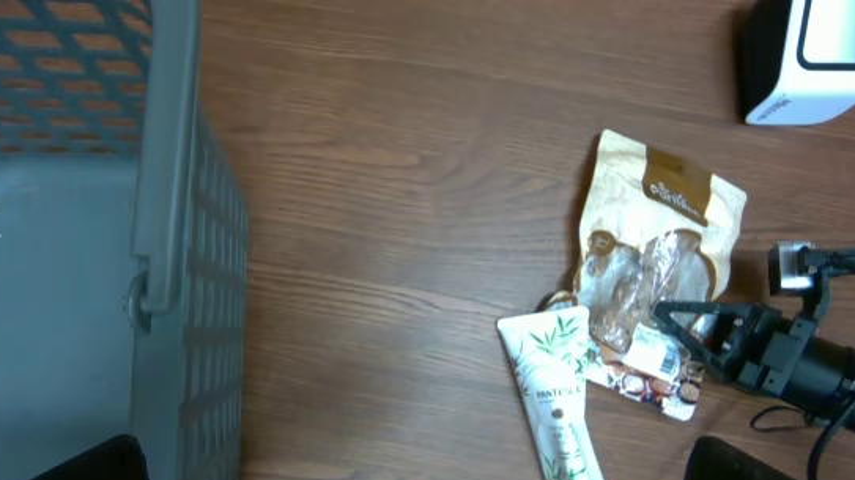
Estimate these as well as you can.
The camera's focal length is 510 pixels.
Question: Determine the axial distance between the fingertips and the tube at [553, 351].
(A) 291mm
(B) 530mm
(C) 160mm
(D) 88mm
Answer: (A)

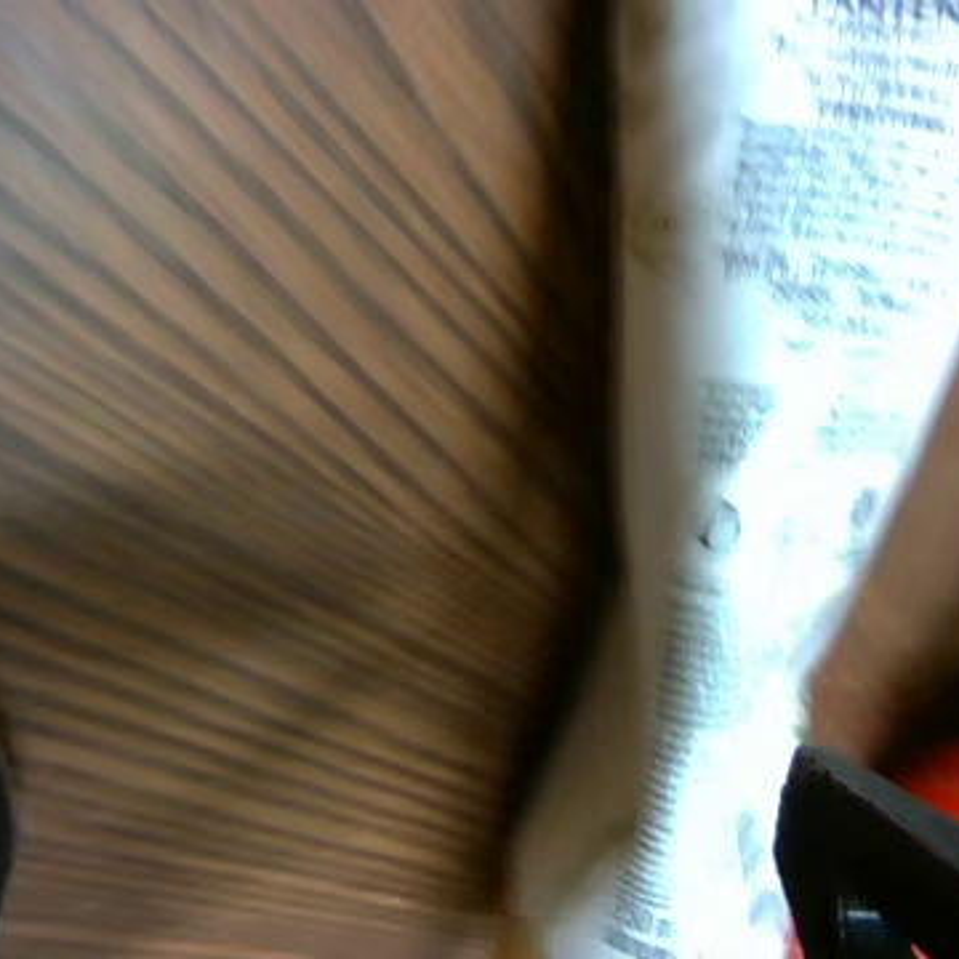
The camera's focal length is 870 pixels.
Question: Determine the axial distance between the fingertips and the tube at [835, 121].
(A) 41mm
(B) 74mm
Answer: (A)

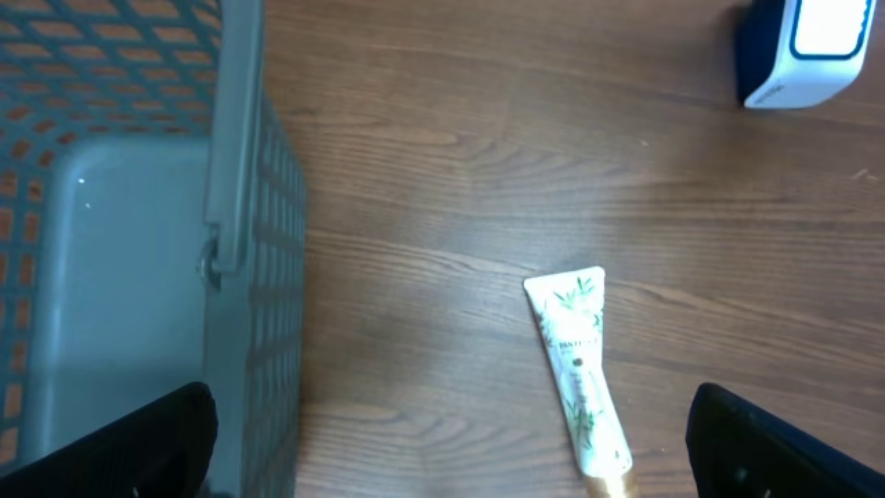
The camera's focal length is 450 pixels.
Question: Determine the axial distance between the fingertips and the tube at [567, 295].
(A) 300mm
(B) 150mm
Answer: (A)

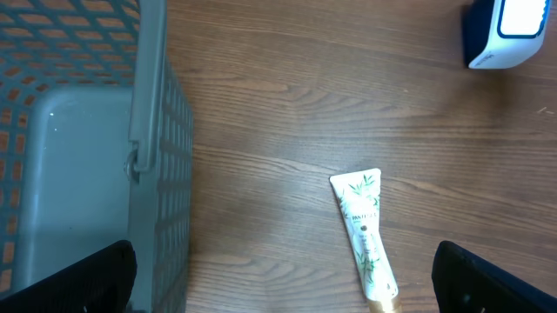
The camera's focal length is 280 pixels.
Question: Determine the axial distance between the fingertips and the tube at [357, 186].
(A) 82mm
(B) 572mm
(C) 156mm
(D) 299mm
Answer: (D)

